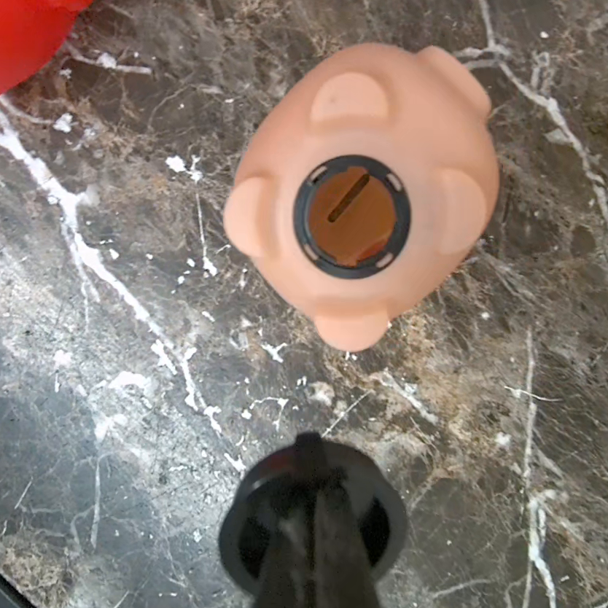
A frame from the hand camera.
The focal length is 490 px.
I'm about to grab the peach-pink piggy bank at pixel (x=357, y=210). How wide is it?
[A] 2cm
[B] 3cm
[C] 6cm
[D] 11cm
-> D
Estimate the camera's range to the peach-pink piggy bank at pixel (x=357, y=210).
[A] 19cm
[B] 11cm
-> A
